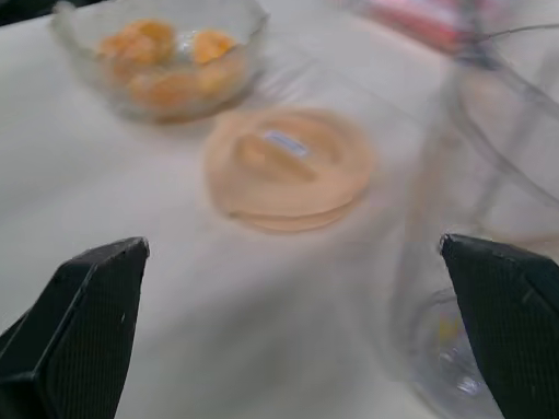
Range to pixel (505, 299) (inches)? 3.1 inches from the camera.
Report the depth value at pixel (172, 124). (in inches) Its depth is about 15.1 inches.
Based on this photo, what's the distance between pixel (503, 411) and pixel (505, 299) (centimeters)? The distance is about 2.0 centimeters.
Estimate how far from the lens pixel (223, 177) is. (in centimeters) Somewhere near 32.5 centimeters.
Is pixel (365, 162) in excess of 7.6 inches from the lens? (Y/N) Y
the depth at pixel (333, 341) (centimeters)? Looks like 24.1 centimeters.
